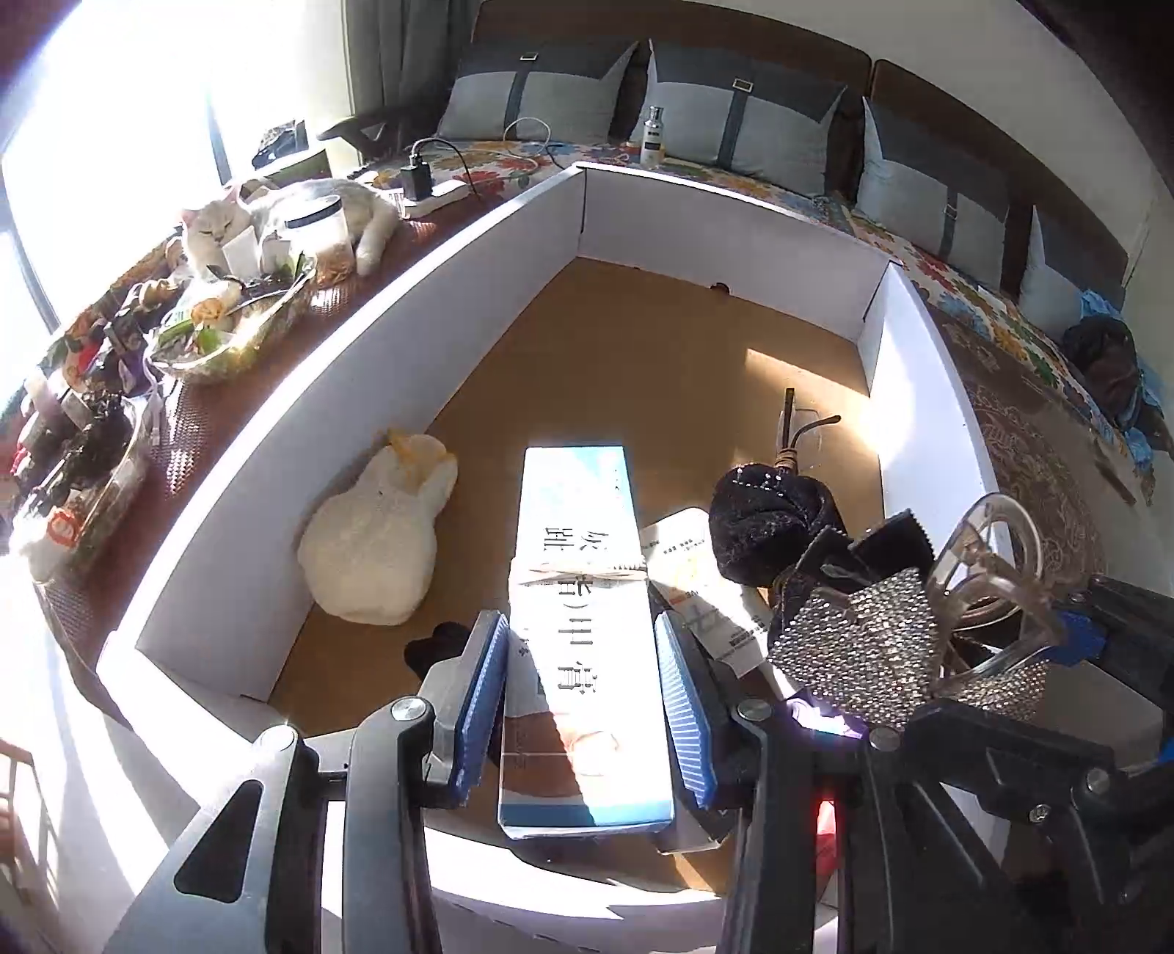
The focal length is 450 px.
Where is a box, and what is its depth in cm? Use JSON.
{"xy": [585, 746], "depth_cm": 9.2}
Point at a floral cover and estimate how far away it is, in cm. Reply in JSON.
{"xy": [503, 170], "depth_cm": 80.2}
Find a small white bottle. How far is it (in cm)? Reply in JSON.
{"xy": [654, 130], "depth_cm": 77.3}
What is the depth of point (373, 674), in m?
0.187
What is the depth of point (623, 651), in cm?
10.7
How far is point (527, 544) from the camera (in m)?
0.124
